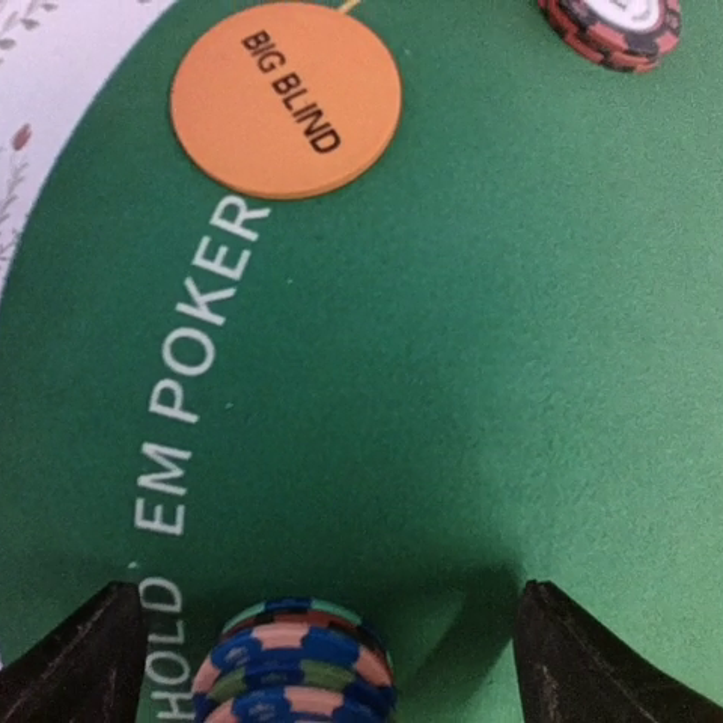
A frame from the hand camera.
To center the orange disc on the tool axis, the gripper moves 9 millimeters to the left and 94 millimeters up.
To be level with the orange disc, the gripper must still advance 48 millimeters.
